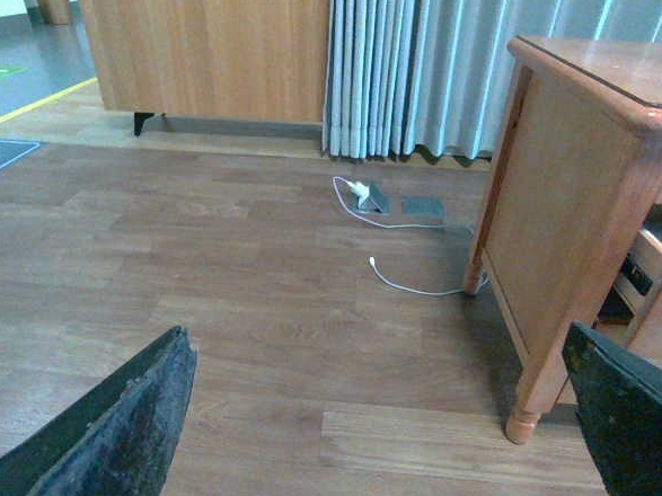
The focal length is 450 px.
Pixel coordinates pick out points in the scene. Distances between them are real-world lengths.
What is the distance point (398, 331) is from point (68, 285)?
28.23 inches

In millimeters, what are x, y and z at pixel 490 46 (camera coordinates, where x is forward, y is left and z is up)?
(1419, -501, 634)

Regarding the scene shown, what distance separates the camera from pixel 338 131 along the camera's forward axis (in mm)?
1556

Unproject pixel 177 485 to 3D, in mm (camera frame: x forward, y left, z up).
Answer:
(610, 212, -328)

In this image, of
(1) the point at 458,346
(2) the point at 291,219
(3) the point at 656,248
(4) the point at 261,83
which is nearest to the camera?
(3) the point at 656,248

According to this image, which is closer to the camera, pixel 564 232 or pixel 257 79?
pixel 564 232

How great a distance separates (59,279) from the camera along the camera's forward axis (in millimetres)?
987

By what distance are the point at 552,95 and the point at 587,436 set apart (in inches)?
24.80

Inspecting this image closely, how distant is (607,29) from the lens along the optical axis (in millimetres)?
1377

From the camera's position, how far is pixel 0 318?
883mm

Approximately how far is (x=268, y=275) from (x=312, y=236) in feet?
0.667

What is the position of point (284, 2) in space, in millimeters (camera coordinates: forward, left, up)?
(1458, 150, 794)

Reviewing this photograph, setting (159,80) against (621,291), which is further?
(159,80)

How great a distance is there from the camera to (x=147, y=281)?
3.269 ft

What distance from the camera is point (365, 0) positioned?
1321 mm

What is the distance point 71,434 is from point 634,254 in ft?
1.791

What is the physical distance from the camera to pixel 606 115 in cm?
45.6

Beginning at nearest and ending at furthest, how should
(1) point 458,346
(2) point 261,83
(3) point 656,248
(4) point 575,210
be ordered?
(3) point 656,248, (4) point 575,210, (1) point 458,346, (2) point 261,83

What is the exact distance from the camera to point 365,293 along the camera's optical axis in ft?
3.255

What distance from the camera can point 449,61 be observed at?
1.441 metres

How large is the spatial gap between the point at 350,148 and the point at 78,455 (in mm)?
1570

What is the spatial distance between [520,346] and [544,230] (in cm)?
19.0

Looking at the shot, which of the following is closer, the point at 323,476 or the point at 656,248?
the point at 656,248
